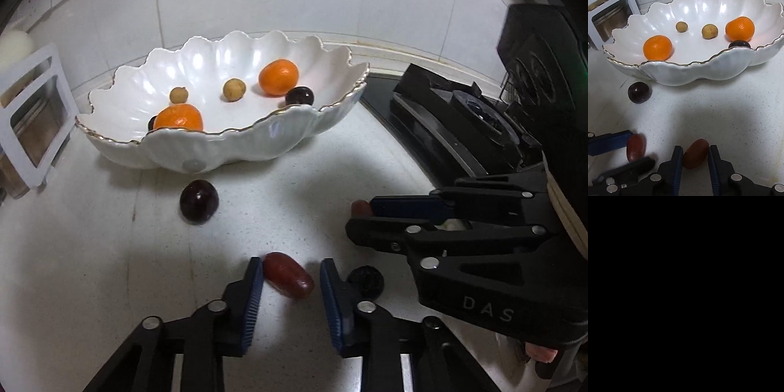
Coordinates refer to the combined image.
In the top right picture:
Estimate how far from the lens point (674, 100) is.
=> In this image, the depth of point (674, 100) is roughly 17.6 centimetres.
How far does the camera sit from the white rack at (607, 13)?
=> The range from the camera to the white rack at (607, 13) is 32.0 centimetres.
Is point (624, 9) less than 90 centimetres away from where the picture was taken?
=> yes
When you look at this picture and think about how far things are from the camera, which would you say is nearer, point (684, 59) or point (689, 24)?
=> When point (684, 59) and point (689, 24) are compared by distance to the camera, the closer is point (684, 59).
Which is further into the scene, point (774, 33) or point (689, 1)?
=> Of point (774, 33) and point (689, 1), the more distant from the viewpoint is point (689, 1).
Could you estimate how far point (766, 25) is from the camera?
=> Measured from the camera, point (766, 25) is 19.5 centimetres away.
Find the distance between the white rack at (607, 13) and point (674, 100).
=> The white rack at (607, 13) and point (674, 100) are 35.0 centimetres apart.
